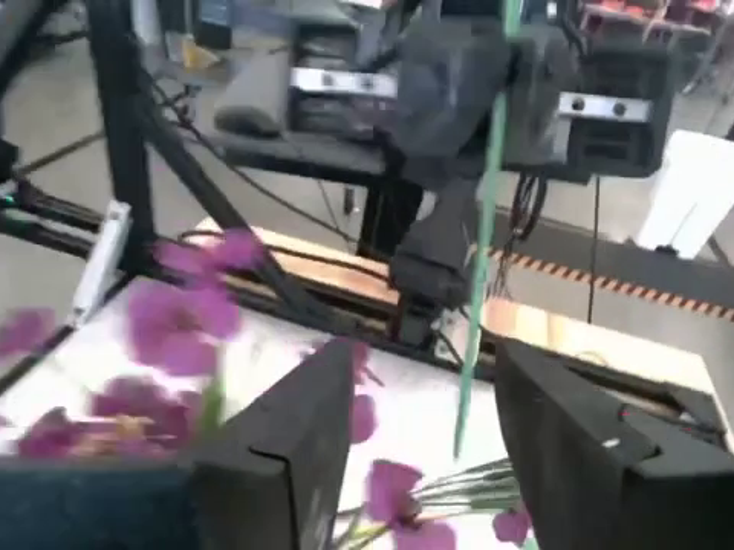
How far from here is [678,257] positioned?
276.6 centimetres

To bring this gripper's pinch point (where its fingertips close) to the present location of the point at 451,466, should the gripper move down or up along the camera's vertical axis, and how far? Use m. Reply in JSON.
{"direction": "down", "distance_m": 0.176}

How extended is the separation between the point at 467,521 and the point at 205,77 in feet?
8.974

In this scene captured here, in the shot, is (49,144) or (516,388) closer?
(516,388)

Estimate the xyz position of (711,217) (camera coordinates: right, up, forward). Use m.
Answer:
(1.886, 0.314, 2.644)

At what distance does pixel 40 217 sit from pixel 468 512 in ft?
2.212

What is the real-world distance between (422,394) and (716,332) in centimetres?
233.3

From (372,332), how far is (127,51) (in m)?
0.397

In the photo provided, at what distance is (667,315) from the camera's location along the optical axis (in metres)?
2.318

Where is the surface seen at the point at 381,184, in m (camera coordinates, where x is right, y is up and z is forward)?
(0.026, 0.160, 0.872)

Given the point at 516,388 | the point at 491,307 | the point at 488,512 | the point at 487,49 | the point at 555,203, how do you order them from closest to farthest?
1. the point at 516,388
2. the point at 487,49
3. the point at 488,512
4. the point at 491,307
5. the point at 555,203

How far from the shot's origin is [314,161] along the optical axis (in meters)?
0.869

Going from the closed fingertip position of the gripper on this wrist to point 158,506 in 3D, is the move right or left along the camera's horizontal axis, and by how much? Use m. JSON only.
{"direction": "left", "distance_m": 0.028}

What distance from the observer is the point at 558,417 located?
0.080 meters

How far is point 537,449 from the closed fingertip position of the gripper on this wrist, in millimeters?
29

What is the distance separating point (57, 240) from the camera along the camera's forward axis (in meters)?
0.666

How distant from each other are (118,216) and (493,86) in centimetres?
51.5

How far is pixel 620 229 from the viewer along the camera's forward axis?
114.55 inches

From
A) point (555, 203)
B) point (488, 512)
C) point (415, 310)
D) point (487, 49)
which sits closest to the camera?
point (487, 49)

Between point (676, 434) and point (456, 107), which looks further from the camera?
point (456, 107)

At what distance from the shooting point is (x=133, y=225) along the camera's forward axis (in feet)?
1.975

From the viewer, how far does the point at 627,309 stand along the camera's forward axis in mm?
2312

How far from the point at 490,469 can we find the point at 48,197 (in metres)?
0.696

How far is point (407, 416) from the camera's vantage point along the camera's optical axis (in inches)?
21.25

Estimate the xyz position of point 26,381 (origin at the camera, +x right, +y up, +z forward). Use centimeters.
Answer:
(-34.1, -10.7, 49.9)

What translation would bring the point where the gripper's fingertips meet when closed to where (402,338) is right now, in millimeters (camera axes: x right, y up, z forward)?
(31, -58, 491)

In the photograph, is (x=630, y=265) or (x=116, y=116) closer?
(x=116, y=116)
